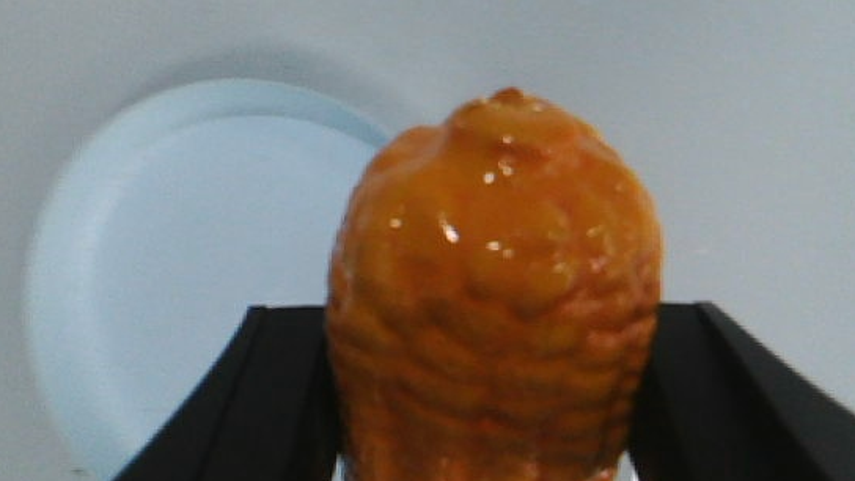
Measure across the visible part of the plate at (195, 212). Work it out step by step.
Actual size ~ 16.0 cm
Edges: (33, 362), (344, 107)
Apparent size = sqrt((344 - 33)**2 + (362 - 107)**2) = 402 px
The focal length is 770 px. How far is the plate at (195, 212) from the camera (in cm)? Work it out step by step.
Distance = focal length * actual size / apparent size = 770 * 16.0 / 402 = 30.6 cm
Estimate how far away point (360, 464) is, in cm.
10.4
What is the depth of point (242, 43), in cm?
30.0
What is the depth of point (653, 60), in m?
0.28
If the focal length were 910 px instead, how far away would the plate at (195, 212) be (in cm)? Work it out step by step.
Distance = focal length * actual size / apparent size = 910 * 16.0 / 402 = 36.2 cm
